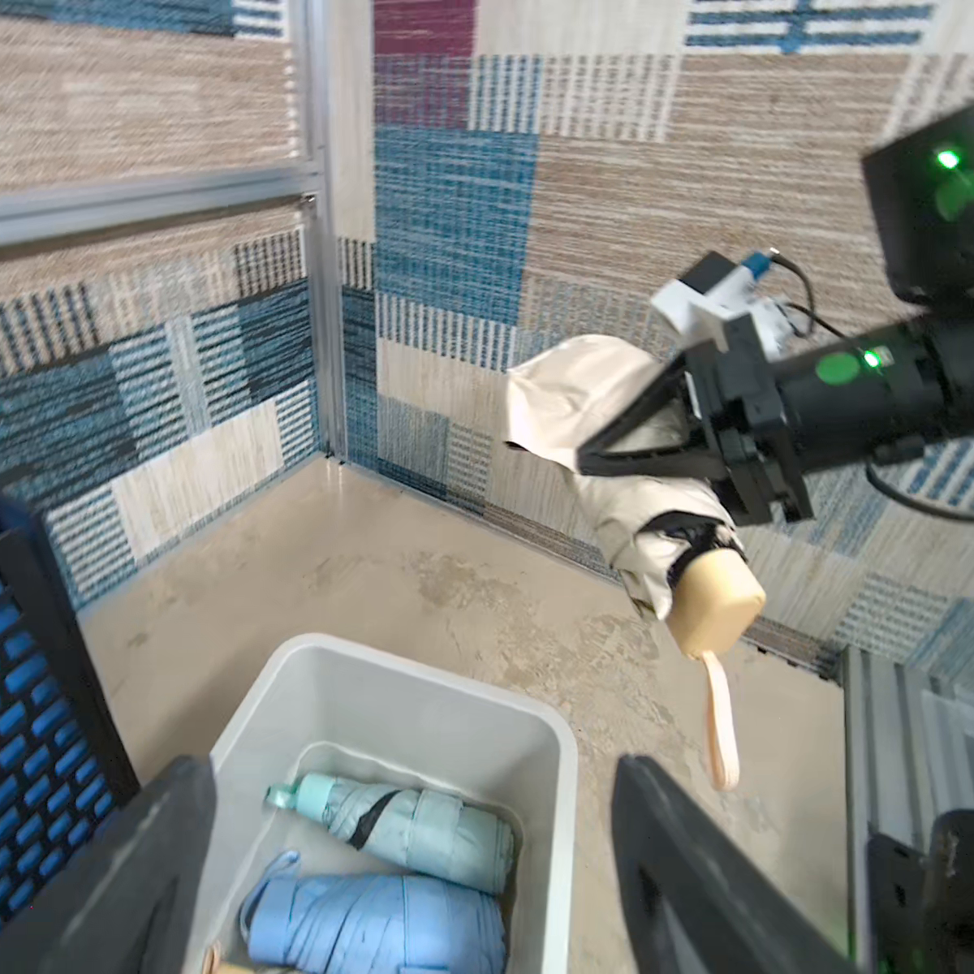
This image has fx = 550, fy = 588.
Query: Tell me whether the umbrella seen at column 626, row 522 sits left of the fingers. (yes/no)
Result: No
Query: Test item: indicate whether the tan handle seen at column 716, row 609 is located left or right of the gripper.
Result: Right
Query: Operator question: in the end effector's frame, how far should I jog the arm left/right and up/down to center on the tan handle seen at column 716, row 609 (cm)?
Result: Right 13.0 centimetres, down 6.7 centimetres
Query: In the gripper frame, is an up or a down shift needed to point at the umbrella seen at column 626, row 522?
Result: Down
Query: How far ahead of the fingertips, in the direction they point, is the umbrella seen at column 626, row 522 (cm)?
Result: 16.8 centimetres
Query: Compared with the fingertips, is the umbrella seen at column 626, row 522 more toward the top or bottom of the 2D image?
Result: Top
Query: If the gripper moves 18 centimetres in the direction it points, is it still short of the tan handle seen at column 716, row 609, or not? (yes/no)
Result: No
